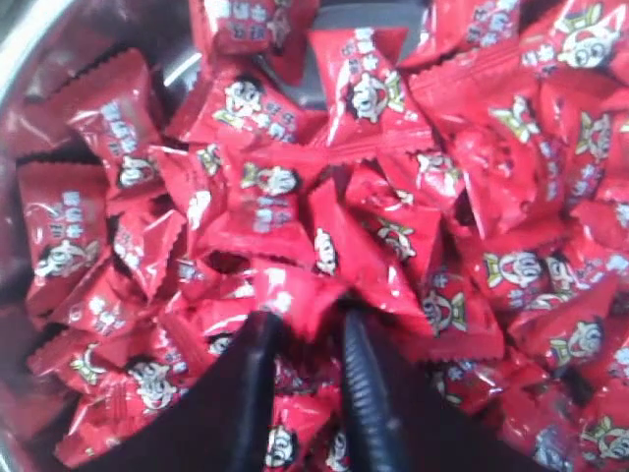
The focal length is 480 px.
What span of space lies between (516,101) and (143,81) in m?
0.097

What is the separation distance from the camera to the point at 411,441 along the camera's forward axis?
66mm

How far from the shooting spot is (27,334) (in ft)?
0.489

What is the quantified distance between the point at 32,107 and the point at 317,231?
0.080 m

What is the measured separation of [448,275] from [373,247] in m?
0.026

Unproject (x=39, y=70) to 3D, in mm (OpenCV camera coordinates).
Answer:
(-68, -36, 121)

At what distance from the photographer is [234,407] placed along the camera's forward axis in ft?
0.246

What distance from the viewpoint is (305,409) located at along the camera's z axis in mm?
131

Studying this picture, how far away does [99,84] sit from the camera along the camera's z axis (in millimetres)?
132

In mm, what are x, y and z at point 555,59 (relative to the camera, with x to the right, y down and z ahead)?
(58, -37, 116)

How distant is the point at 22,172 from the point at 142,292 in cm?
4.6

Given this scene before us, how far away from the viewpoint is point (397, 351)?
0.312ft

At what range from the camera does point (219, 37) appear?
0.122 metres

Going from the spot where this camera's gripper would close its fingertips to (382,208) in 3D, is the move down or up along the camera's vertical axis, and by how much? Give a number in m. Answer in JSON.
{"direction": "up", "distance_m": 0.034}

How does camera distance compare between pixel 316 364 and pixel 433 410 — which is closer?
pixel 433 410

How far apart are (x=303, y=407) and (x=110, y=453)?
7.6 centimetres

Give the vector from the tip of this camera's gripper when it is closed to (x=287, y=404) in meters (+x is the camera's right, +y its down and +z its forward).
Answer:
(-0.006, 0.019, 0.012)

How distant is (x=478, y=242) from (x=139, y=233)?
0.093m

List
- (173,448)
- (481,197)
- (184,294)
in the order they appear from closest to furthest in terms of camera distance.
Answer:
(173,448) < (481,197) < (184,294)

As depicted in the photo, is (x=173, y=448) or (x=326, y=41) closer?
(x=173, y=448)

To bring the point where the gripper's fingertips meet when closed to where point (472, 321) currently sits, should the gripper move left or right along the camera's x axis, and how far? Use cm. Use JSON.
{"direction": "right", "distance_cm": 4.3}

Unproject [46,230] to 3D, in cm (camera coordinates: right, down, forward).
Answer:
(-7.5, 0.4, 13.8)

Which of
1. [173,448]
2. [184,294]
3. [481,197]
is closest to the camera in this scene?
[173,448]

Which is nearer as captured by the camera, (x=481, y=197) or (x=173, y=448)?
(x=173, y=448)

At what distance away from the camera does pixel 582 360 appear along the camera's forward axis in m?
0.125

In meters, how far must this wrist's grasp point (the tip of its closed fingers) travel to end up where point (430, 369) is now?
0.037

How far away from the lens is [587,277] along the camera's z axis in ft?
0.397
